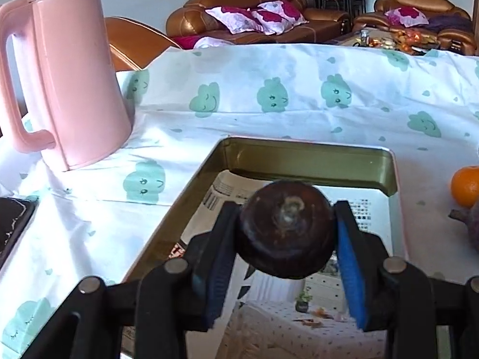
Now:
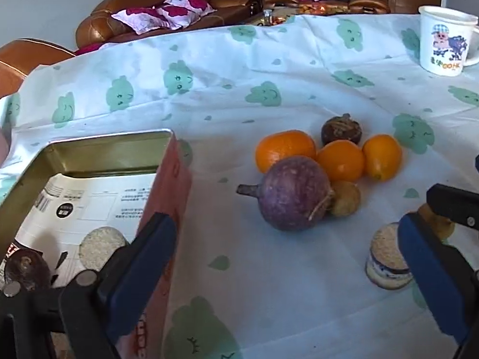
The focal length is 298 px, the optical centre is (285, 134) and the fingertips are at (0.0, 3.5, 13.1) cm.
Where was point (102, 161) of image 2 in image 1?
[287, 166]
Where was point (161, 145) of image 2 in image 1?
[369, 161]
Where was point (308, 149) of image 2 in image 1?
out of view
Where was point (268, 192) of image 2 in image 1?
out of view
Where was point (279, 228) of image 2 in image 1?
out of view
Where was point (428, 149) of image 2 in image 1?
out of view
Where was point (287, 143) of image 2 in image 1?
out of view
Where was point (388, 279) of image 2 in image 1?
out of view
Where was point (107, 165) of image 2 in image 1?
[293, 170]
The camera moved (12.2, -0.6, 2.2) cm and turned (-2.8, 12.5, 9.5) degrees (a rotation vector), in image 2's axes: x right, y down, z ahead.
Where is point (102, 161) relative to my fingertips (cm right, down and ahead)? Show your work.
Same point in image 1: (287, 166)
Lens distortion: too large to triangulate
Depth by eye ≈ 24.2 cm
Right of the camera ≈ -17.4 cm
Down from the camera ≈ 2.6 cm
From the fingertips = (right, down, depth) − fingertips = (-17.4, 2.6, 24.2) − (0.0, 3.5, 13.1) = (-17.4, -0.9, 11.1) cm
Is that point where the fingertips would close? no
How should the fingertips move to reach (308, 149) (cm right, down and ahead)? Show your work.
Same point in image 1: out of view, so can't triangulate
Depth by eye ≈ 22.5 cm
Right of the camera = (x − centre x) × depth / focal length = (308 − 285) × 22.5 / 298 = 1.7 cm
Down from the camera = (y − centre y) × depth / focal length = (149 − 134) × 22.5 / 298 = 1.1 cm
From the fingertips = (right, down, depth) − fingertips = (1.7, 1.1, 22.5) − (0.0, 3.5, 13.1) = (1.7, -2.4, 9.4) cm
Is that point where the fingertips would close? no
